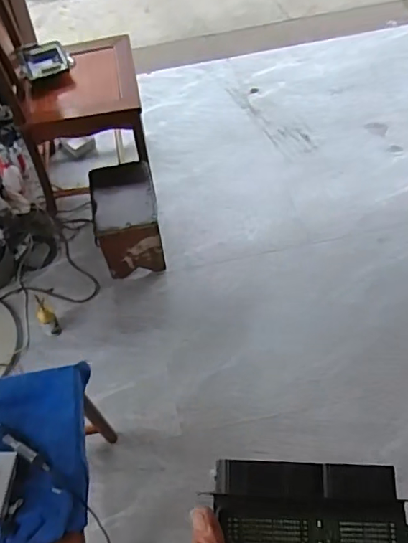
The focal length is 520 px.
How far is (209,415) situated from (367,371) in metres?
0.501

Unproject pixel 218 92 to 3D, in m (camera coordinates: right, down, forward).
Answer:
(0.054, -0.763, 2.320)

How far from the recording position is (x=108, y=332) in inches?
64.25

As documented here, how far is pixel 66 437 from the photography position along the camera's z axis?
1.013 m

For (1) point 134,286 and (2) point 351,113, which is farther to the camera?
(2) point 351,113

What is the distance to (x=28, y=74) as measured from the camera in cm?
172.7

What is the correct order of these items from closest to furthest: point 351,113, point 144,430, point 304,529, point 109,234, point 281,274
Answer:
point 304,529 < point 144,430 < point 109,234 < point 281,274 < point 351,113

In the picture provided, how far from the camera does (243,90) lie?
231.4 centimetres

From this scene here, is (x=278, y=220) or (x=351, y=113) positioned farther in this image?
(x=351, y=113)

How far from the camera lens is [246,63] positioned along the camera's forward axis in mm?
2415

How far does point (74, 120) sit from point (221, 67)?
90.5 cm

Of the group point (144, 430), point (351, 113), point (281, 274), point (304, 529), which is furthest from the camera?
point (351, 113)

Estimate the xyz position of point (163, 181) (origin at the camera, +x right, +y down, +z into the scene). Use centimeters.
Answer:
(-15.8, -33.6, 200.1)

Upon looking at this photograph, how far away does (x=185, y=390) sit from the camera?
150.2 cm

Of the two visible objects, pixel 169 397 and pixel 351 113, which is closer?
pixel 169 397

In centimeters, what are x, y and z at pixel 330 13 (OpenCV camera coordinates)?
(57.9, -118.5, 258.4)

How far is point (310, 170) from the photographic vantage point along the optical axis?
2025 millimetres

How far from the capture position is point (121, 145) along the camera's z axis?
6.591 feet

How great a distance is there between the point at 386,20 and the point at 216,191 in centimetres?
120.7

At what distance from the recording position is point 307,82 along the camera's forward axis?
229.9 cm

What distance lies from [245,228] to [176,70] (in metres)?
0.967

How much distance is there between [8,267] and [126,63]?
30.89 inches

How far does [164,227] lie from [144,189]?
9.96 inches
